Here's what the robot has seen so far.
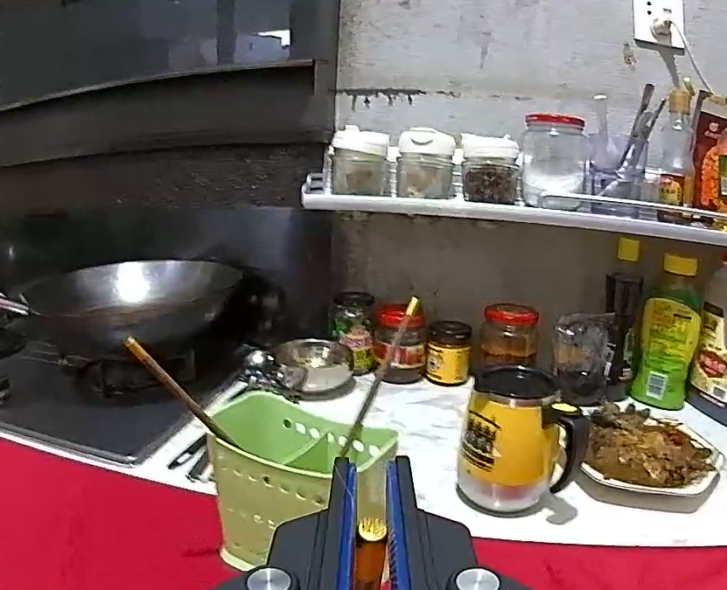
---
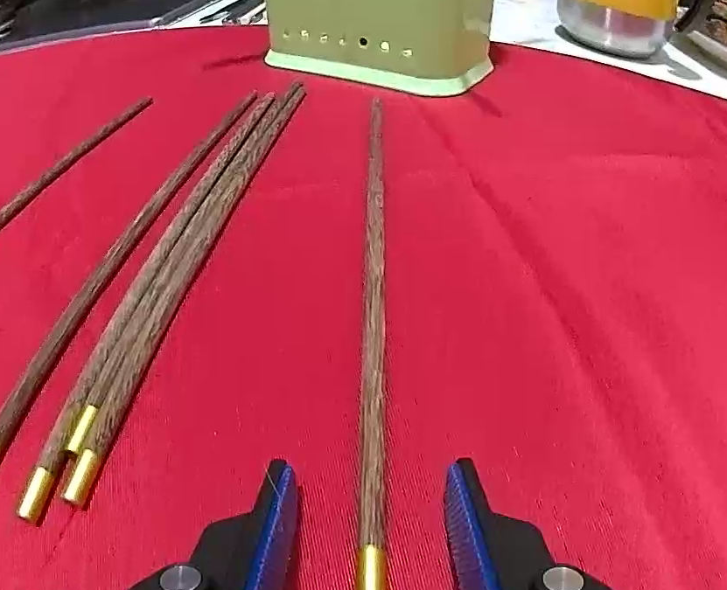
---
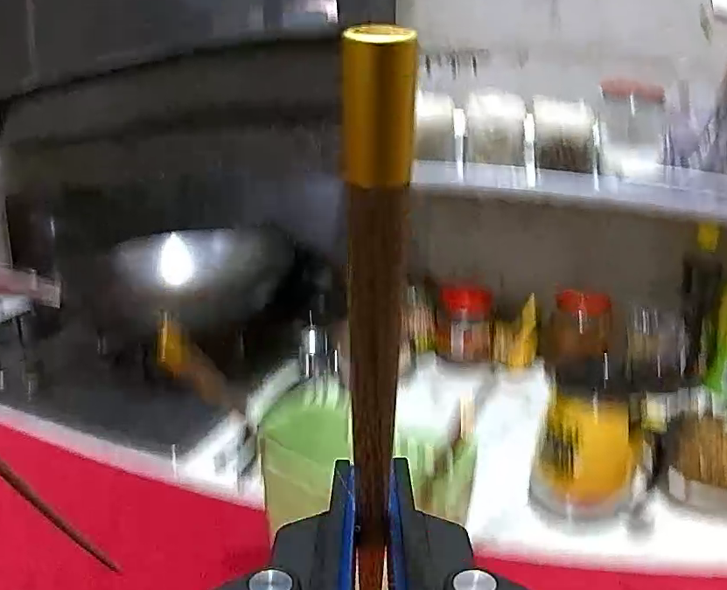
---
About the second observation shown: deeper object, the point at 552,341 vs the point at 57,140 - the point at 57,140
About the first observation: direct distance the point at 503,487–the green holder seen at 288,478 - 237mm
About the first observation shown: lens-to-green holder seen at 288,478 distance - 357mm
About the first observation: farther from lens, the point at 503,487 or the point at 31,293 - the point at 31,293
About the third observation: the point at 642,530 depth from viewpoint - 425mm
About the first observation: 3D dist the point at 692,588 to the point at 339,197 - 630mm
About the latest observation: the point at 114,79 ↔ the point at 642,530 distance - 1057mm
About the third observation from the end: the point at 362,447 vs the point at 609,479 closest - the point at 362,447
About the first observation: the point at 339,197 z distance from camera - 733mm
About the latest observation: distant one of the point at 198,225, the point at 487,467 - the point at 198,225
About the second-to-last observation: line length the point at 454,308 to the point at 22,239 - 193mm
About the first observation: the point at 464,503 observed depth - 527mm
